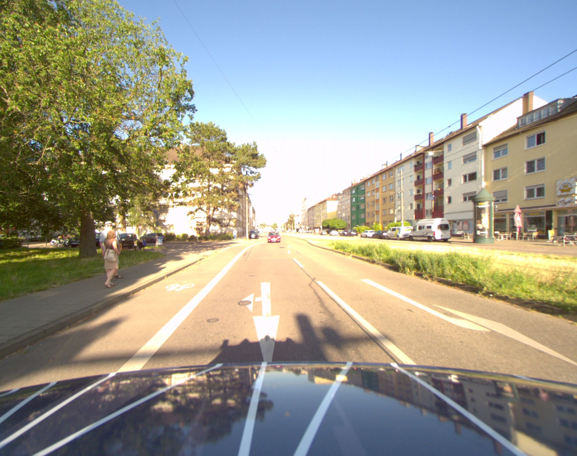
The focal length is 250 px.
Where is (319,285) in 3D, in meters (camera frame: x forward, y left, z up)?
(7.45, -0.86, -1.69)

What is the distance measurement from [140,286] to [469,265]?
30.4 feet

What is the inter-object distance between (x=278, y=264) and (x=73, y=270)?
828 centimetres

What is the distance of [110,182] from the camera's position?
32.5 ft

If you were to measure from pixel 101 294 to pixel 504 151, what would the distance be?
4407cm

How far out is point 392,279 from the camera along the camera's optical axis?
26.8 feet

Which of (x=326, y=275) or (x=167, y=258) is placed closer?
(x=326, y=275)

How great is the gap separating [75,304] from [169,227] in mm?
49475

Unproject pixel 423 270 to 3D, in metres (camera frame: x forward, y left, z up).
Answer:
(8.05, -4.02, -1.30)

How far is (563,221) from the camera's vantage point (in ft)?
93.5

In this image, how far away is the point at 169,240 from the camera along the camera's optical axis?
38.0 meters

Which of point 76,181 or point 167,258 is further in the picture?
point 167,258

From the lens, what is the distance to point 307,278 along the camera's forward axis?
8650 millimetres

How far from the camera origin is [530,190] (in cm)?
3266

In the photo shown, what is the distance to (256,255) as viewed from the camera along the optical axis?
16358 millimetres

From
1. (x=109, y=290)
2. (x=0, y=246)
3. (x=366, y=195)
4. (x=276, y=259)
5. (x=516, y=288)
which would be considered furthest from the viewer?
(x=366, y=195)

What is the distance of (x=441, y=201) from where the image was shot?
4654cm

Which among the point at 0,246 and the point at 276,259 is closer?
the point at 276,259

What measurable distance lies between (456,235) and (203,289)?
44.1 m

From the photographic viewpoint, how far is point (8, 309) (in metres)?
4.67

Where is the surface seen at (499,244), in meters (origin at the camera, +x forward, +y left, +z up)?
(25.19, -19.14, -1.55)

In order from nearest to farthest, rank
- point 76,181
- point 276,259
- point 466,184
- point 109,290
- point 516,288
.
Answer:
point 516,288, point 109,290, point 76,181, point 276,259, point 466,184

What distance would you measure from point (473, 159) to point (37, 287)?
49.9m
